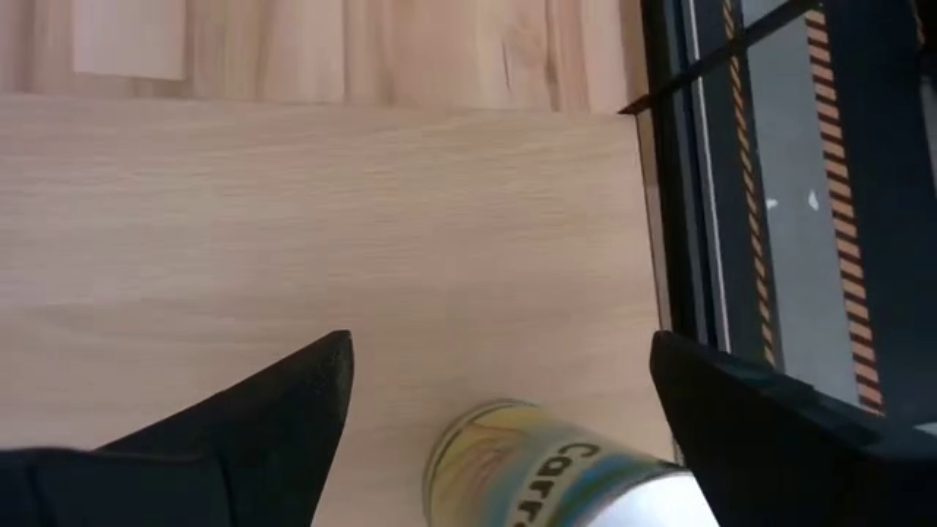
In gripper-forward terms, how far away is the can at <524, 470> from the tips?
Around 0.9cm

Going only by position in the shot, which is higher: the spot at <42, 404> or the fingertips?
The fingertips

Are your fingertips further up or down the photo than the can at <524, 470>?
Up

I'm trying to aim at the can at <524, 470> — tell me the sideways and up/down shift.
0.7cm to the right, then 4.5cm down

